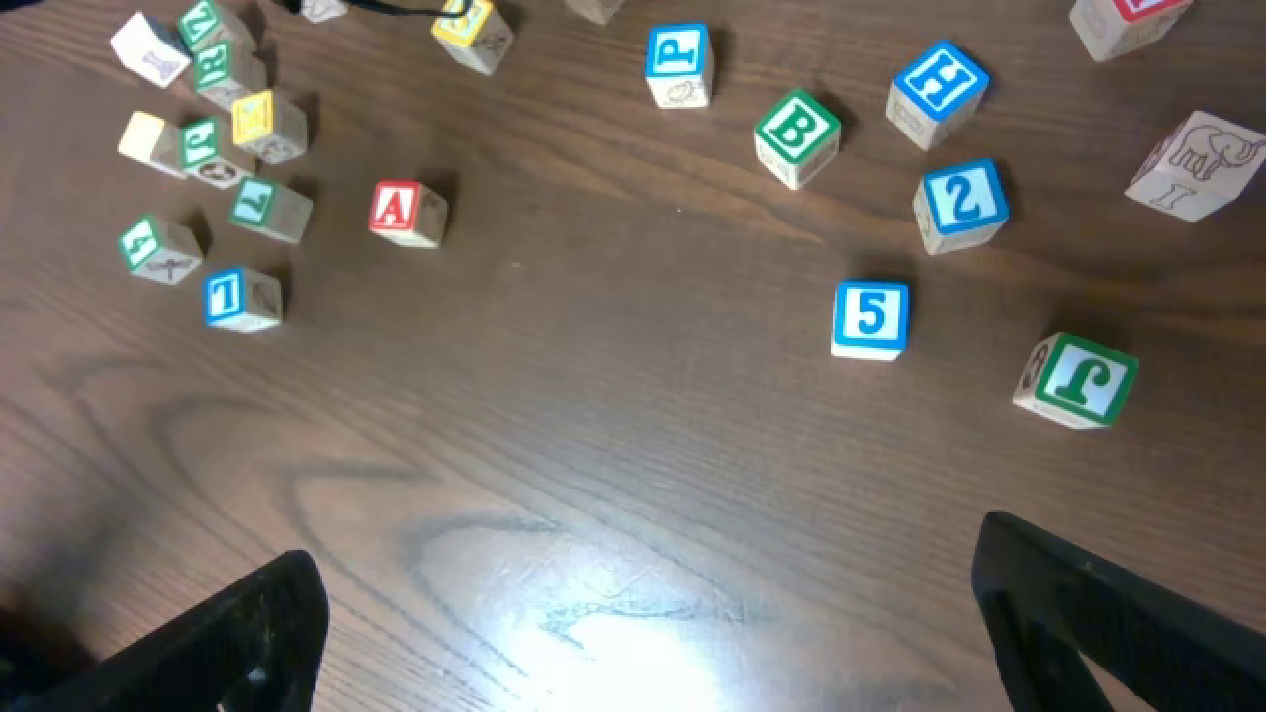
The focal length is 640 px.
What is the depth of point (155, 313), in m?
0.44
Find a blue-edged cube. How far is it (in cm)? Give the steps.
Position in the image: (873, 303)
Edges: (833, 317), (906, 323)
Apparent size = sqrt((906 - 833)^2 + (323 - 317)^2) = 73 px
Physical size: about 3.0 cm
Distance from the camera = focal length * physical size / apparent size = 640 * 3.0 / 73 = 26.3 cm
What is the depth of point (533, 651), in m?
0.33
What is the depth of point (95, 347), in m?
0.45
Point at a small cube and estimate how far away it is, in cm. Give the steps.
Position in the image: (798, 129)
Edges: (770, 111), (823, 164)
Apparent size = sqrt((823 - 770)^2 + (164 - 111)^2) = 75 px
Physical size: about 3.6 cm
Distance from the camera = focal length * physical size / apparent size = 640 * 3.6 / 75 = 30.7 cm
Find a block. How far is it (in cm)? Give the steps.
Position in the image: (1079, 374)
Edges: (1059, 421), (1092, 342)
Apparent size = sqrt((1092 - 1059)^2 + (421 - 342)^2) = 86 px
Physical size: about 3.4 cm
Distance from the camera = focal length * physical size / apparent size = 640 * 3.4 / 86 = 25.3 cm
